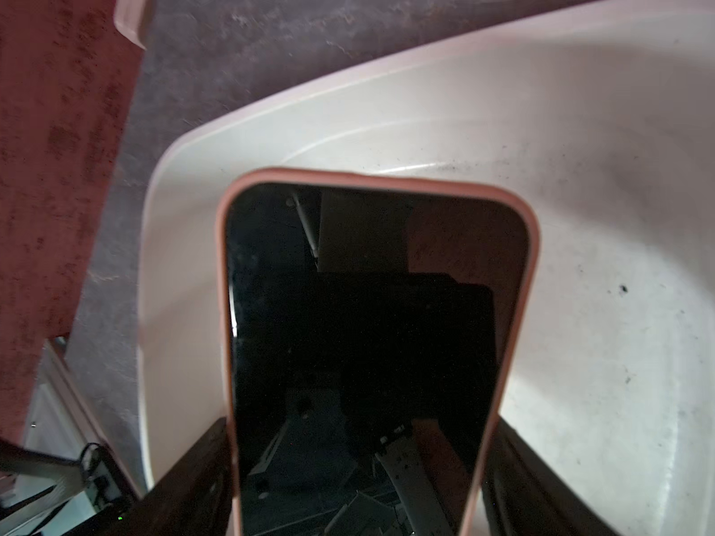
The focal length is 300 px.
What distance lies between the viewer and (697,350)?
15.3 centimetres

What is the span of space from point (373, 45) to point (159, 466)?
14.51 inches

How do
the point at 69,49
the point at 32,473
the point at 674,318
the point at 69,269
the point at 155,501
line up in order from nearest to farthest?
the point at 155,501
the point at 674,318
the point at 32,473
the point at 69,49
the point at 69,269

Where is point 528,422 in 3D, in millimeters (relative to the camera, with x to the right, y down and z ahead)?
(105, 88, 187)

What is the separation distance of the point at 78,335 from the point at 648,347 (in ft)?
2.158

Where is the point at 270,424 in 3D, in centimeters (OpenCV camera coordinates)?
(-2.6, 4.3, 8.9)

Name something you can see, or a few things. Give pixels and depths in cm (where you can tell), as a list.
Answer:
- white storage box (626, 232): 16.5 cm
- pink-cased phone (371, 325)

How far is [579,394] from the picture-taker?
0.574 ft

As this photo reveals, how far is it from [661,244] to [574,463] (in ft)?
0.402

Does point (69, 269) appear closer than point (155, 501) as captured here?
No

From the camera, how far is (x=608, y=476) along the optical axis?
169 millimetres

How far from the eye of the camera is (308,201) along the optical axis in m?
0.076

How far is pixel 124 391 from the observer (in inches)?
15.59

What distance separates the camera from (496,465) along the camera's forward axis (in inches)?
3.22

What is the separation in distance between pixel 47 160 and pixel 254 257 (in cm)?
53.5

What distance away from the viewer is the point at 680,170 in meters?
0.155

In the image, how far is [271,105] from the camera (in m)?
0.176

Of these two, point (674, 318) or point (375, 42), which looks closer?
point (674, 318)
